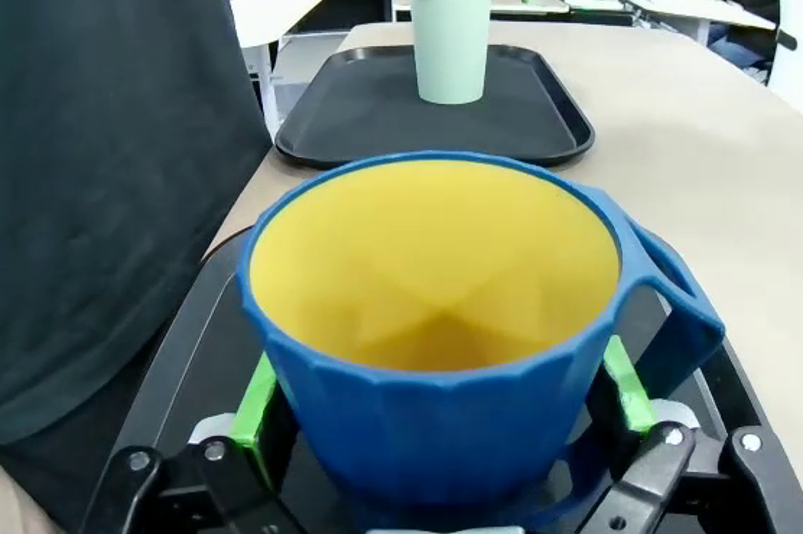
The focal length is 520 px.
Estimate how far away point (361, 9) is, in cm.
412.7
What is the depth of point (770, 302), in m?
0.251
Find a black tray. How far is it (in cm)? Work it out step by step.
Position in the image: (361, 108)
Edge pixels: (293, 108), (575, 104)
Apparent size = √((575 - 293)² + (108 - 104)²) = 282 px
Physical size ≈ 26.6 cm
Distance = focal length × physical size / apparent size = 520 × 26.6 / 282 = 49.0 cm
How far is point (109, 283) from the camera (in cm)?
24.4
